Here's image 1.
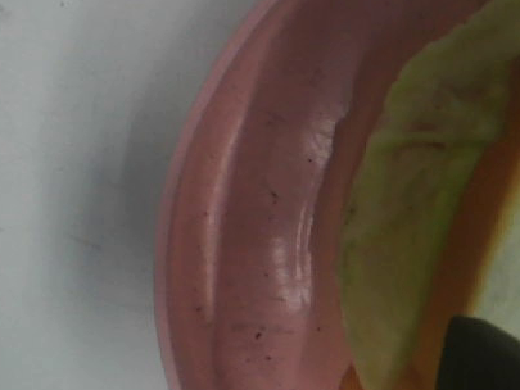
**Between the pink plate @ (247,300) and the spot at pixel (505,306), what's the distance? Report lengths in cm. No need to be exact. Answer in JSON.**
{"value_cm": 7}

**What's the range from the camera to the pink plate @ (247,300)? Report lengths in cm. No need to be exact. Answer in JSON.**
{"value_cm": 19}

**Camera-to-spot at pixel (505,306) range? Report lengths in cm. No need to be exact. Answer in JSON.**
{"value_cm": 15}

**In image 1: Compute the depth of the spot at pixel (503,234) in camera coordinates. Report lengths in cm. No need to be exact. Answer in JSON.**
{"value_cm": 15}

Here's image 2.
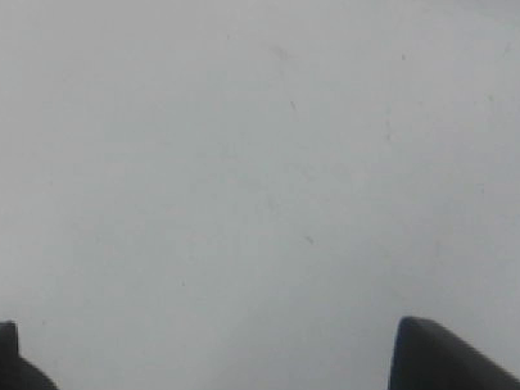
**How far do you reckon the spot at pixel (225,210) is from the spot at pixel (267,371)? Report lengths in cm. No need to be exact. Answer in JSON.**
{"value_cm": 9}

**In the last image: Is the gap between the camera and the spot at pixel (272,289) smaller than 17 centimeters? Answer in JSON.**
{"value": false}

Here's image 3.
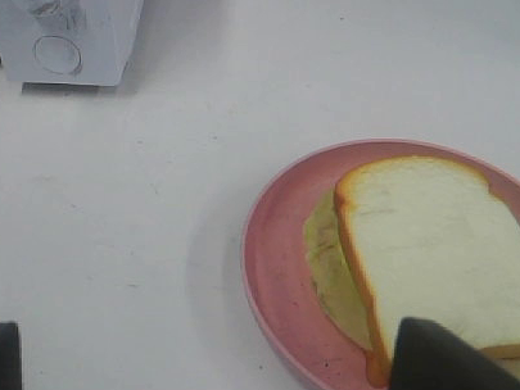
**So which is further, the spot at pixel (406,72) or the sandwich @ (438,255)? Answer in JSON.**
{"value": "spot at pixel (406,72)"}

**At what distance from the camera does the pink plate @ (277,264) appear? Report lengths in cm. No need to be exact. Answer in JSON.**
{"value_cm": 42}

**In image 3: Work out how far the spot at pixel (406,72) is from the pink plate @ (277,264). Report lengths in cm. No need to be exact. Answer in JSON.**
{"value_cm": 24}

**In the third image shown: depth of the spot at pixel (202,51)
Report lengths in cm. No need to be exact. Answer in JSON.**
{"value_cm": 57}

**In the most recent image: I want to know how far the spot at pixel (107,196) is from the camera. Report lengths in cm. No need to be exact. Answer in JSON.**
{"value_cm": 46}

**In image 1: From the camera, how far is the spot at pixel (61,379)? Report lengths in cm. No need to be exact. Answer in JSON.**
{"value_cm": 19}

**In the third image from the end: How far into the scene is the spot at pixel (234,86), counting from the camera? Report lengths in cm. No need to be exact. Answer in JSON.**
{"value_cm": 18}

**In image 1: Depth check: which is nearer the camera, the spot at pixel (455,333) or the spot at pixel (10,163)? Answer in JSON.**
{"value": "spot at pixel (455,333)"}

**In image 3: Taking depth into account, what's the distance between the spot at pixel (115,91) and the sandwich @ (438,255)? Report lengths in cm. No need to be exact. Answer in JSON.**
{"value_cm": 30}

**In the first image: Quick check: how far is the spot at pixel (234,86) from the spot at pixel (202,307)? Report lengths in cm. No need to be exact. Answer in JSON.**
{"value_cm": 7}

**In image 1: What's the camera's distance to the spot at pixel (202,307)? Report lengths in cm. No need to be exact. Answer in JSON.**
{"value_cm": 19}

